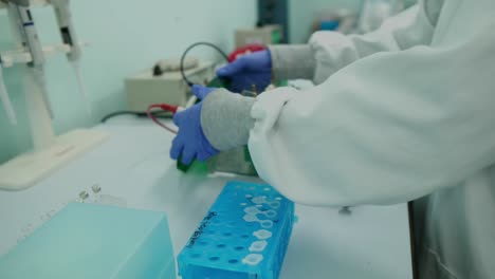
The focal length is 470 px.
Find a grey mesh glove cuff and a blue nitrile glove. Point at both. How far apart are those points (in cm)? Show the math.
Grey mesh glove cuff: at (226, 119), depth ~ 68.6 cm
Blue nitrile glove: at (191, 132), depth ~ 73.6 cm
Offset across the image ~ 5.9 cm
Depth offset = 73.6 - 68.6 = 5.0 cm
Straight-line distance = sqrt(offset across the image**2 + depth offset**2) = sqrt(5.9**2 + 5.0**2) = 7.7 cm
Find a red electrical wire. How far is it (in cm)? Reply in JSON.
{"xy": [162, 108], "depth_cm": 100.8}
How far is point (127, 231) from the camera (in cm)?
53.7
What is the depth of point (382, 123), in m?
0.574
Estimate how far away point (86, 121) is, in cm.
104.2
